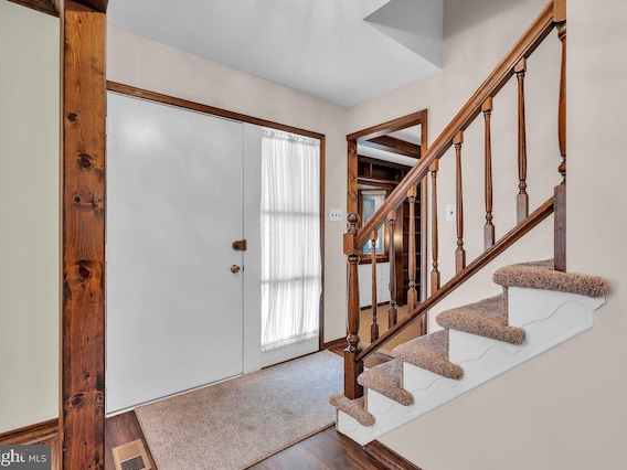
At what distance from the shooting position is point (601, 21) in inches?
39.5

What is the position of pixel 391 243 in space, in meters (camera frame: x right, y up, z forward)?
(0.55, -0.06, 2.32)

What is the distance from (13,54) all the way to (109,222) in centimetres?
100

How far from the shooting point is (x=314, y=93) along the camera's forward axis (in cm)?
301

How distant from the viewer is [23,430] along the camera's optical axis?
6.31 ft

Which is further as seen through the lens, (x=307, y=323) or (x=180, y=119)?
(x=307, y=323)

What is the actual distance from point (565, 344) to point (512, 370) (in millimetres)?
212

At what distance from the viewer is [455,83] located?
2.50 m

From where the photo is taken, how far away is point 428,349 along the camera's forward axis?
1.51m

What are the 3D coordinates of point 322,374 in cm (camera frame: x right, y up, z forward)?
(8, -112, 267)

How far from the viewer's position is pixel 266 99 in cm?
279

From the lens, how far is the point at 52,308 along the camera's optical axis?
77.7 inches

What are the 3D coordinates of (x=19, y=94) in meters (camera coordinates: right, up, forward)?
(-1.60, 0.77, 1.89)

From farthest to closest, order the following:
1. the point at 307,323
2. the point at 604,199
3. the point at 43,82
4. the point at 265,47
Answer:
the point at 307,323 → the point at 265,47 → the point at 43,82 → the point at 604,199

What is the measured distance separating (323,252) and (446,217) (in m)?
1.16

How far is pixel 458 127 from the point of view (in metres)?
1.46

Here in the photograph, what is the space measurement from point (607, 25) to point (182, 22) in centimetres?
211

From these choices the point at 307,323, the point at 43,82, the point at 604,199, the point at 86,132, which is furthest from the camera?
the point at 307,323

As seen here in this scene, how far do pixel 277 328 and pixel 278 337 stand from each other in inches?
3.1

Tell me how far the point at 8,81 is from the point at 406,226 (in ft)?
15.7

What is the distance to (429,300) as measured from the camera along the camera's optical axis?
1544mm

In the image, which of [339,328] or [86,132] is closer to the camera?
[86,132]

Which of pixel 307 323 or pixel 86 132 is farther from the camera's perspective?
pixel 307 323
